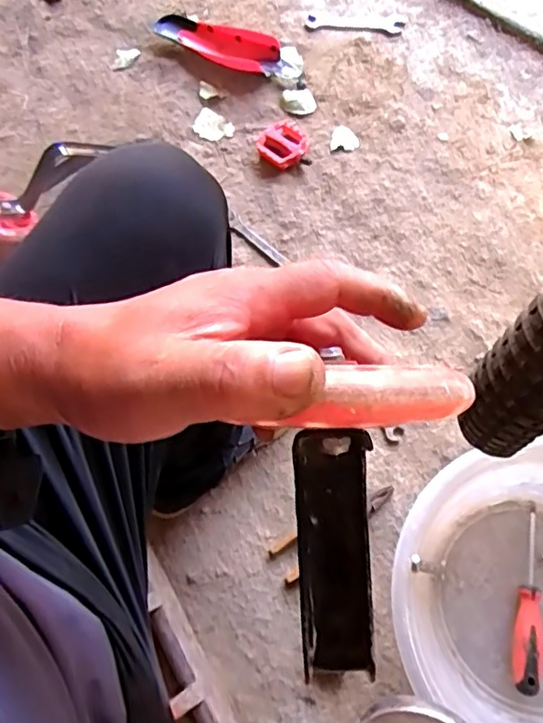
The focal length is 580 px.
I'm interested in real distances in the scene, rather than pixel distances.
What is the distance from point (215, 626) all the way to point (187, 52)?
910 mm

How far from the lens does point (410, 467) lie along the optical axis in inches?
31.11

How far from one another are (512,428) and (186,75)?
2.967ft

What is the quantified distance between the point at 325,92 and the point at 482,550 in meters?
0.75

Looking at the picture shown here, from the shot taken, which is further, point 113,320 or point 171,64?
point 171,64

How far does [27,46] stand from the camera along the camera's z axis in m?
1.06

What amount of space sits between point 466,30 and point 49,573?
1041mm

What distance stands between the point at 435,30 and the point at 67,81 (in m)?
0.67

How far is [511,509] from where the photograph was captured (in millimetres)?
759

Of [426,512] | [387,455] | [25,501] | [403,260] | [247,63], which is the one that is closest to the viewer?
[25,501]

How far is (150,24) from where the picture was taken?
38.55 inches

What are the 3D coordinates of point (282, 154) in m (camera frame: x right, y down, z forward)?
(0.018, -0.338, 0.918)

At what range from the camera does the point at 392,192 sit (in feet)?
2.96

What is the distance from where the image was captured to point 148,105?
99.3 cm

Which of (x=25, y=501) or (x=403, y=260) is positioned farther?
(x=403, y=260)

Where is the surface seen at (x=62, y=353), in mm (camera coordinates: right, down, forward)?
(-80, -4, 228)

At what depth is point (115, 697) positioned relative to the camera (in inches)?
12.49

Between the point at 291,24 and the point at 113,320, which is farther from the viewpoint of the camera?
the point at 291,24

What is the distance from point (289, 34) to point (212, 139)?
0.26 m

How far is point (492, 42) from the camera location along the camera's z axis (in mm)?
947

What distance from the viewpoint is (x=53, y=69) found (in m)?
1.04

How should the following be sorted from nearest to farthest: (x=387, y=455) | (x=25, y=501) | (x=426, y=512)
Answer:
(x=25, y=501), (x=426, y=512), (x=387, y=455)

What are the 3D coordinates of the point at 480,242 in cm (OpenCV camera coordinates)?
(32.7, -18.7, 88.3)
